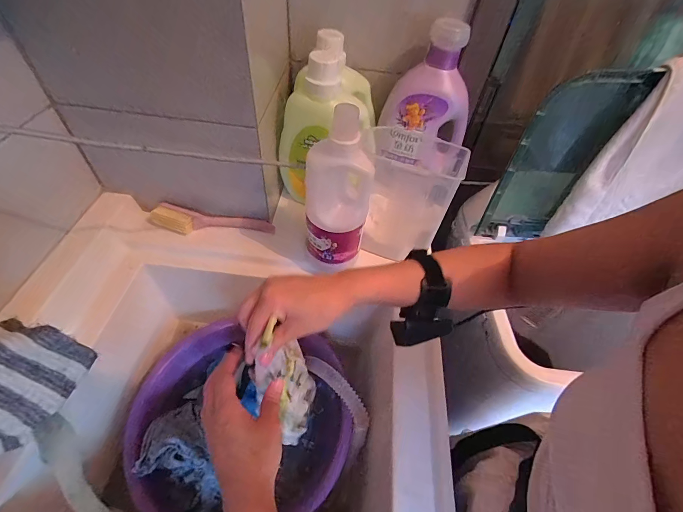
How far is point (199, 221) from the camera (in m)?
0.60
